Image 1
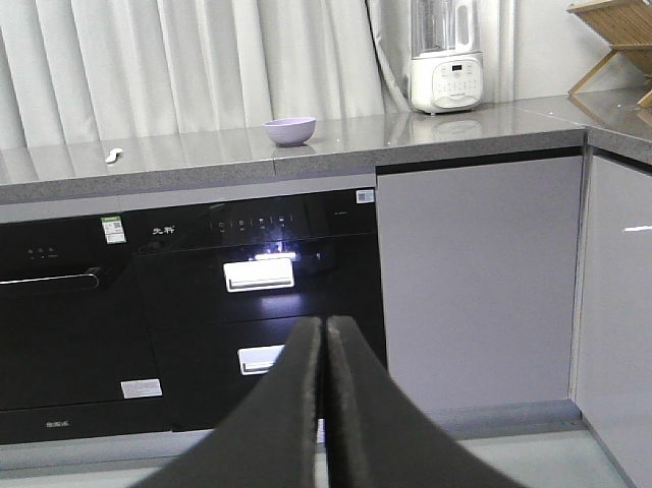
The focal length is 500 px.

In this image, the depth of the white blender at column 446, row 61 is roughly 1.46 m.
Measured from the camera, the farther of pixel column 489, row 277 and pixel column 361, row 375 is pixel column 489, row 277.
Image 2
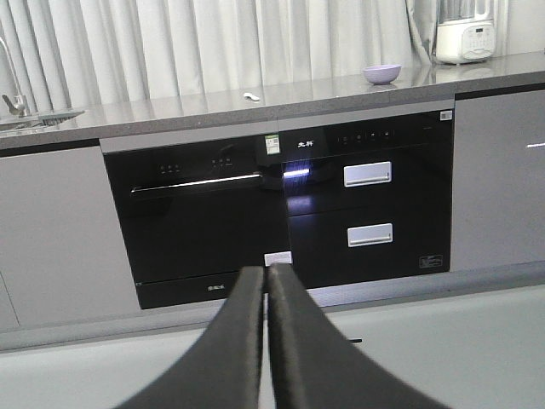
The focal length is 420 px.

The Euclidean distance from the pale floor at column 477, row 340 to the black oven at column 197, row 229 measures 1.00 m.
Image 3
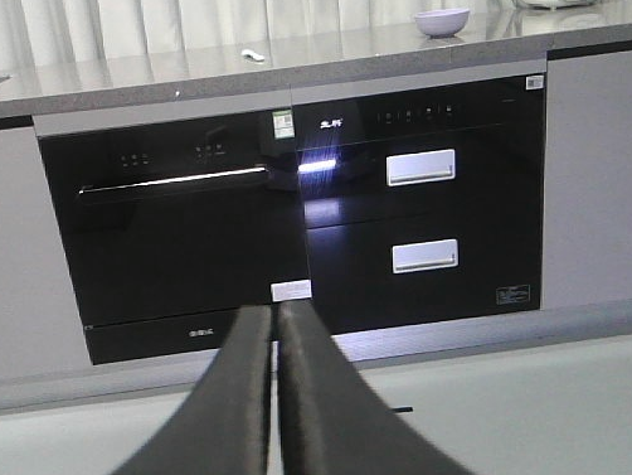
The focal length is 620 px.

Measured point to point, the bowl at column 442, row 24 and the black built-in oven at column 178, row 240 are 0.82 m apart.
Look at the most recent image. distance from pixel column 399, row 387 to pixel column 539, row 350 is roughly 0.40 m
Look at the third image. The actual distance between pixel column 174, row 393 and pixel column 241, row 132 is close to 0.73 m.
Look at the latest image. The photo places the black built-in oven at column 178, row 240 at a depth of 1.51 m.
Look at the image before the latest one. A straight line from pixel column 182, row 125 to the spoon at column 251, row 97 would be 0.32 m long.
